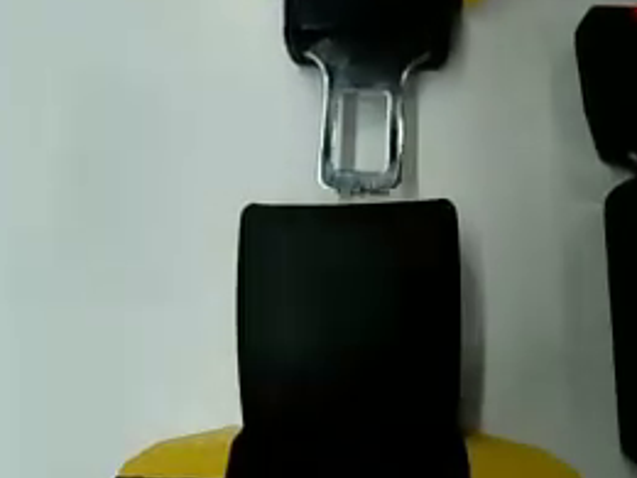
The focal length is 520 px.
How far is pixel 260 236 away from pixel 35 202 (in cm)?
9.4

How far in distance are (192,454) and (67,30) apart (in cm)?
16.1

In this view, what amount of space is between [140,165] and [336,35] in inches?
2.83

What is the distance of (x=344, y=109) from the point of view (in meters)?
0.147

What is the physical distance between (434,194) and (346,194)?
0.024m

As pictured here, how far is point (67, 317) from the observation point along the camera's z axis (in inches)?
5.82

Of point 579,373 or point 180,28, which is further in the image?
point 180,28

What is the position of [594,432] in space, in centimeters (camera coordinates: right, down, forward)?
(7.3, 5.4, 12.0)

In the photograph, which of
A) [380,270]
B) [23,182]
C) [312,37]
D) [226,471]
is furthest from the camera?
[23,182]

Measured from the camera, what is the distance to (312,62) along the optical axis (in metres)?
0.141

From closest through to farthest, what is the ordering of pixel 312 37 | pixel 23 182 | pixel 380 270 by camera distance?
pixel 380 270 → pixel 312 37 → pixel 23 182

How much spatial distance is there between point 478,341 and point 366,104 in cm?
7.4

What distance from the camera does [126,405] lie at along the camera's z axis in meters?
0.140

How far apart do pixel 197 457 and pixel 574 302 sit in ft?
0.334

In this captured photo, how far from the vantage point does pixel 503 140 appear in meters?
0.140

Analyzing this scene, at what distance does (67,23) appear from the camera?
0.567 ft

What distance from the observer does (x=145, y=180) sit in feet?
0.503

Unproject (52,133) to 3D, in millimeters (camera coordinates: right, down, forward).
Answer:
(-94, -35, 163)

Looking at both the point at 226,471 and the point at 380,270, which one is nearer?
the point at 226,471

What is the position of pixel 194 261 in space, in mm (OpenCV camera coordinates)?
(-35, 7, 146)

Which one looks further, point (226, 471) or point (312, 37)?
point (312, 37)

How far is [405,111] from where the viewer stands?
0.478 ft

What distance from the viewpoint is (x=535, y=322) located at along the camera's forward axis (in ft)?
0.423
